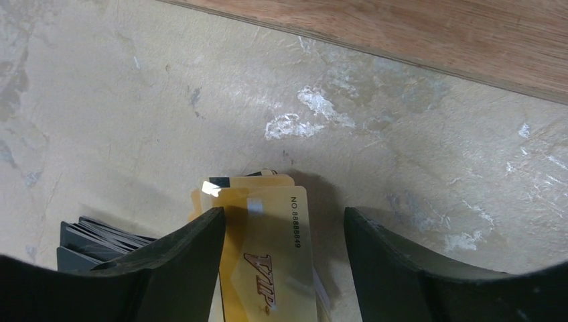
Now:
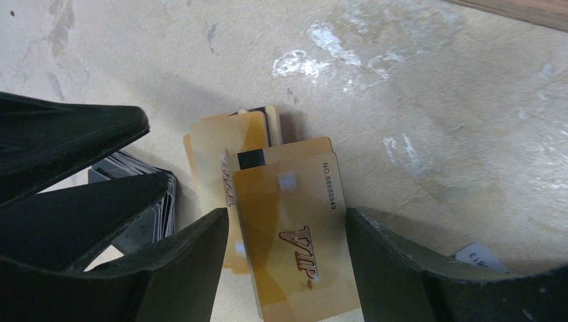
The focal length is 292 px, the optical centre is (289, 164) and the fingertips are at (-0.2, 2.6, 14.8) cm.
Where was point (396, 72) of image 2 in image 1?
[391, 133]
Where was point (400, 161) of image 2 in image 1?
[404, 215]
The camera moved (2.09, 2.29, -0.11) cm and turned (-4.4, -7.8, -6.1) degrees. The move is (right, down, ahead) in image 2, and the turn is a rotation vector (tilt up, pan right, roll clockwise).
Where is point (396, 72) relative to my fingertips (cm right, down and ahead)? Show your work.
Same point in image 1: (391, 133)
Lens distortion: small
With the camera's turn undone = (391, 133) rotated by (4.4, 7.8, 6.1) degrees = (444, 122)
Shift in y = 122 − 72 = 50 px
Pixels from centre = 122 − 164 = -42 px
Depth = (focal length × move down − pixels from centre × move ahead) / shift = (292 × 2.29 − (-42) × (-0.11)) / 50 = (668.68 − 4.62) / 50 = 664.06 / 50 = 13.3 cm
Right of the camera = (x − centre x) × depth / focal length = (396 − 289) × 13.3 / 292 = 4.9 cm
Down from the camera = (y − centre y) × depth / focal length = (72 − 164) × 13.3 / 292 = -4.2 cm
Offset = (right, down, depth) − fingertips = (4.9, -4.2, 13.3) − (-0.2, 2.6, 14.8) = (5.1, -6.8, -1.5) cm
Between the fingers? no
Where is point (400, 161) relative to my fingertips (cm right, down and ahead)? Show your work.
Same point in image 1: (404, 215)
Lens distortion: small
With the camera's turn undone = (404, 215) rotated by (4.4, 7.8, 6.1) degrees = (446, 209)
Shift in y = 209 − 161 = 48 px
Pixels from centre = 209 − 164 = 45 px
Depth = (focal length × move down − pixels from centre × move ahead) / shift = (292 × 2.29 − 45 × (-0.11)) / 48 = (668.68 − (-4.95)) / 48 = 673.63 / 48 = 14.0 cm
Right of the camera = (x − centre x) × depth / focal length = (400 − 289) × 14.0 / 292 = 5.3 cm
Down from the camera = (y − centre y) × depth / focal length = (161 − 164) × 14.0 / 292 = -0.1 cm
Offset = (right, down, depth) − fingertips = (5.3, -0.1, 14.0) − (-0.2, 2.6, 14.8) = (5.5, -2.7, -0.8) cm
Between the fingers? no
